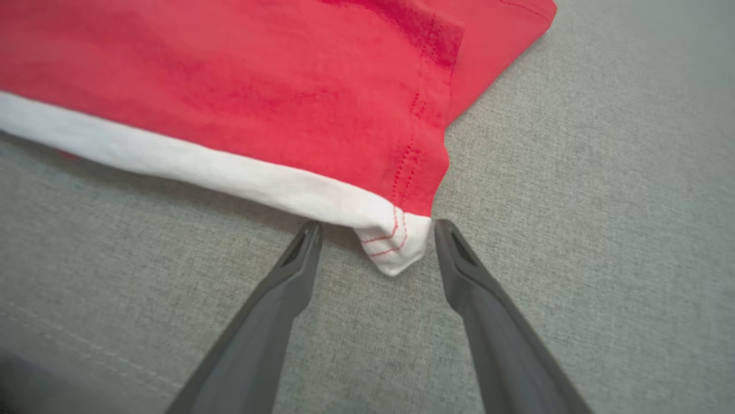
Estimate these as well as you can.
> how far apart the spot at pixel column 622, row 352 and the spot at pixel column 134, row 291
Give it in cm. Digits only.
19.8
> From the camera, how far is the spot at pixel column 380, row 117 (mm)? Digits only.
112
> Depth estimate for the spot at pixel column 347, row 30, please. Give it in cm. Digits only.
14.1
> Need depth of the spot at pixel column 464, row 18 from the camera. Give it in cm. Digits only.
16.7
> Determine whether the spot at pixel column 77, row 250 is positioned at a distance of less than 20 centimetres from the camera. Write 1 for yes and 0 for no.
1
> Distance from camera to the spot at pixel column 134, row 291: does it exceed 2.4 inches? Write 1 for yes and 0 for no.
1
